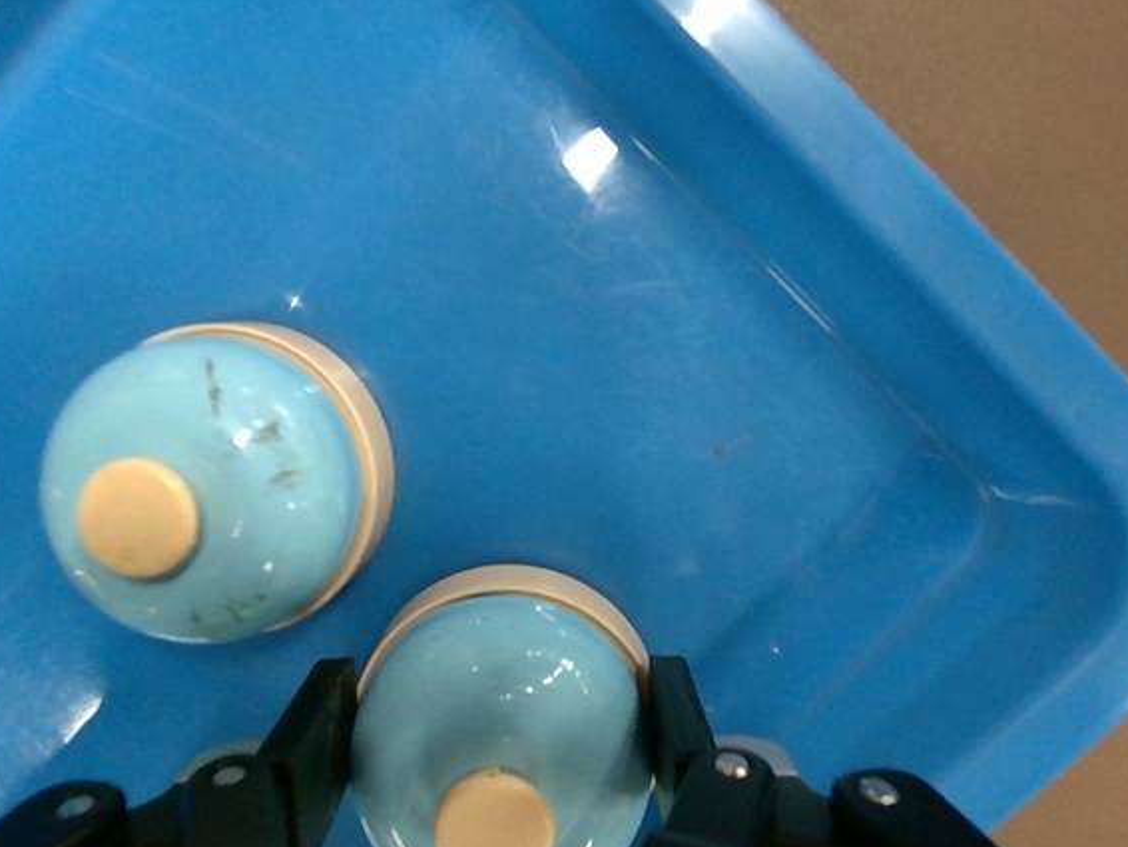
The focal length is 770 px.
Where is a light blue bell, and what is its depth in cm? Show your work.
Pixel: (503, 696)
Opposite edges: (355, 724), (648, 724)
Size in pixels = 648 − 355 = 293 px
Real size ≈ 5.3 cm
Distance from the camera = focal length × real size / size in pixels = 770 × 5.3 / 293 = 13.9 cm
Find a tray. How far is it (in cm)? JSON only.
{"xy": [865, 327], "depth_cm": 15.2}
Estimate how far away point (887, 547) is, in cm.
16.4
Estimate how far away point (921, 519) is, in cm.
16.3
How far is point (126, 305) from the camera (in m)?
0.168
